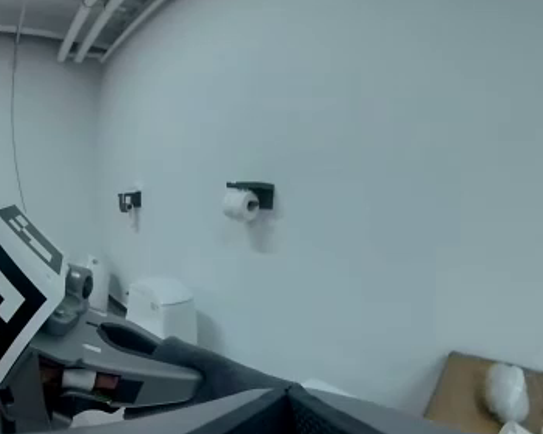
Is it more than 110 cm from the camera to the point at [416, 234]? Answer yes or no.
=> No
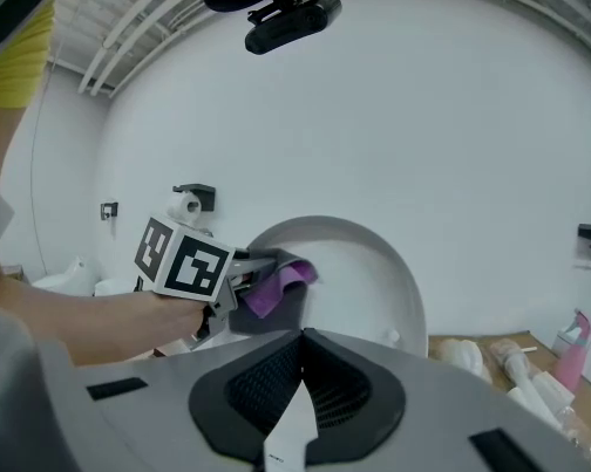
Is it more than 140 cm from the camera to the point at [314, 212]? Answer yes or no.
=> No
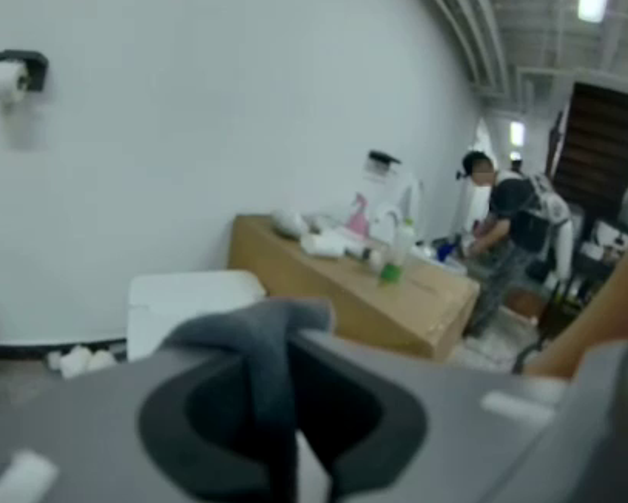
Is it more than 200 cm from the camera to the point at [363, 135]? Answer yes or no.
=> No
